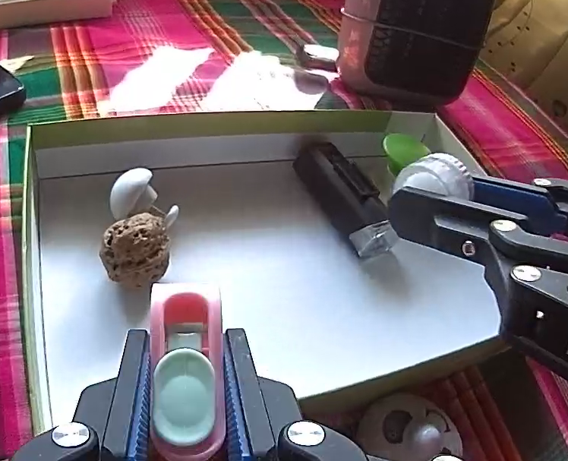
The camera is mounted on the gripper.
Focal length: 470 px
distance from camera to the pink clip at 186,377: 10 cm
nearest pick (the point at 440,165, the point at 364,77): The point at 440,165
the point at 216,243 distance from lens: 21 cm
